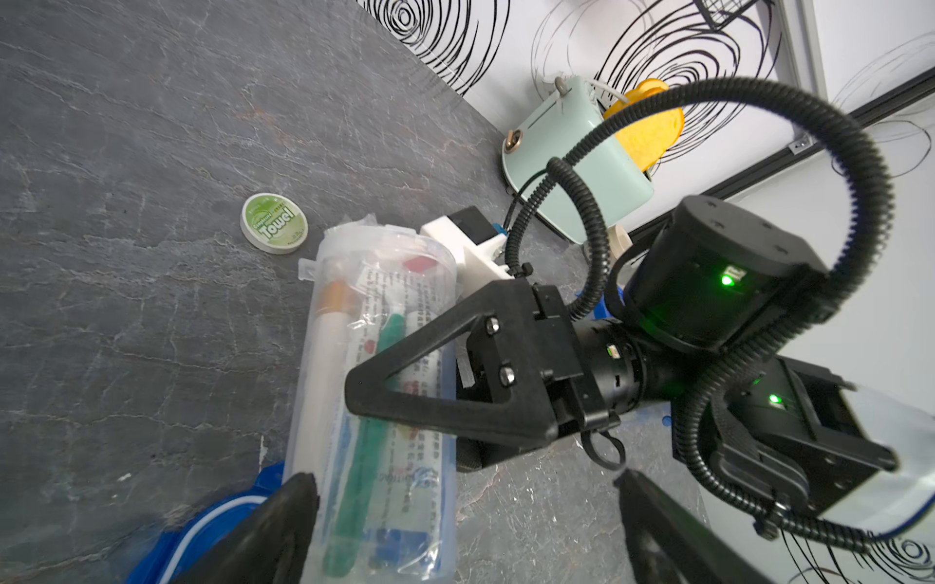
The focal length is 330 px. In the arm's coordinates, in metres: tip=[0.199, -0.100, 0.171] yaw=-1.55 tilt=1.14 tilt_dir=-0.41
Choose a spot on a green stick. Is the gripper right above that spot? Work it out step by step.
Green stick: pixel (370, 425)
Where the gripper would land: (393, 482)
Offset right in the image ≈ -0.011 m
Offset up in the image ≈ 0.018 m
Image right, in the arm's axes = (cos(yaw), sin(yaw)) = (cos(-1.55), sin(-1.55)) = (0.021, -1.000)
Image up, in the arm's axes = (-sin(yaw), cos(yaw)) = (1.000, 0.021)
Move = offset right * image right + offset up * image up = -0.011 * (0.021, -1.000) + 0.018 * (1.000, 0.021) = (0.018, 0.011) m
Goal = tip + move = (0.199, -0.100) + (0.018, 0.011) = (0.217, -0.089) m
Distance to move = sqrt(0.018^2 + 0.011^2) = 0.021 m
Lined up (within 0.02 m)? 0.021 >= 0.02, so no
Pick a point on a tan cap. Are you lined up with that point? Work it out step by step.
Tan cap: pixel (334, 297)
Where the gripper would land: (393, 482)
Offset right in the image ≈ -0.026 m
Offset up in the image ≈ 0.073 m
Image right, in the arm's axes = (cos(yaw), sin(yaw)) = (cos(-1.55), sin(-1.55)) = (0.021, -1.000)
Image up, in the arm's axes = (-sin(yaw), cos(yaw)) = (1.000, 0.021)
Move = offset right * image right + offset up * image up = -0.026 * (0.021, -1.000) + 0.073 * (1.000, 0.021) = (0.072, 0.028) m
Goal = tip + move = (0.199, -0.100) + (0.072, 0.028) = (0.271, -0.072) m
Distance to move = sqrt(0.072^2 + 0.028^2) = 0.077 m
Lined up (within 0.02 m)? 0.077 >= 0.02, so no
